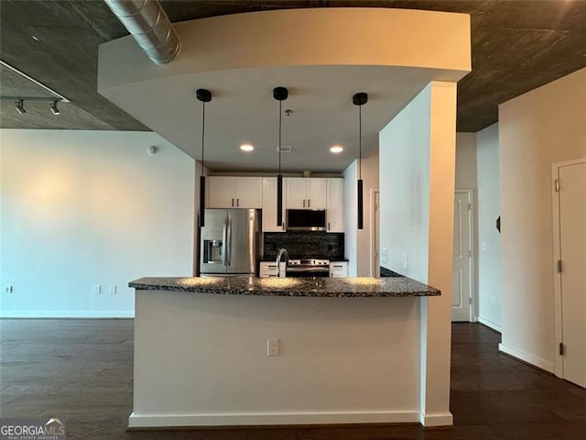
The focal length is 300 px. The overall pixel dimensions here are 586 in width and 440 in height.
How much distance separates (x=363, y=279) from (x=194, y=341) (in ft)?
4.47

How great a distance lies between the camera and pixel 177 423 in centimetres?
213

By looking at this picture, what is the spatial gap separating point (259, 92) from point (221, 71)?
373 millimetres

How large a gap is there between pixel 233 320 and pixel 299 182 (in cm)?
332

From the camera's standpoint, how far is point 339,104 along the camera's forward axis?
8.37 ft

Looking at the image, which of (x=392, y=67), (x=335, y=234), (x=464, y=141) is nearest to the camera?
(x=392, y=67)

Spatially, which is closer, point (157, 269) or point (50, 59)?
point (50, 59)

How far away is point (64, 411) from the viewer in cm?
232

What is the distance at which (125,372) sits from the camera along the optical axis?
115 inches

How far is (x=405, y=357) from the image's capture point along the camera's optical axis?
2.20 metres

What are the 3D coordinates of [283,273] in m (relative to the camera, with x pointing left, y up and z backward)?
(0.11, -0.60, -3.43)

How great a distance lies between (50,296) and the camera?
4598mm

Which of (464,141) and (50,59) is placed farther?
(464,141)

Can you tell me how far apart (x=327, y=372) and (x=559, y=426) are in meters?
1.69

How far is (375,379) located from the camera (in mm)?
2189

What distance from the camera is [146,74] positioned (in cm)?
214

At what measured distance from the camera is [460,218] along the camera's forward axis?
4.49m

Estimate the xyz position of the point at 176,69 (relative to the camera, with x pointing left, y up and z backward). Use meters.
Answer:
(0.80, 1.03, -2.09)

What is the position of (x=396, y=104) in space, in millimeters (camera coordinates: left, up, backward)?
(-868, 959, -2541)

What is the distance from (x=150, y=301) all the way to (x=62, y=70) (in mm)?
2375

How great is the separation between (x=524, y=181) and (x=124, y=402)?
170 inches

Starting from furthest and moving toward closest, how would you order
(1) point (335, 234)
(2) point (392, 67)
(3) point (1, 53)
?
(1) point (335, 234)
(3) point (1, 53)
(2) point (392, 67)

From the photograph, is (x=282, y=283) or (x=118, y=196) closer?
(x=282, y=283)
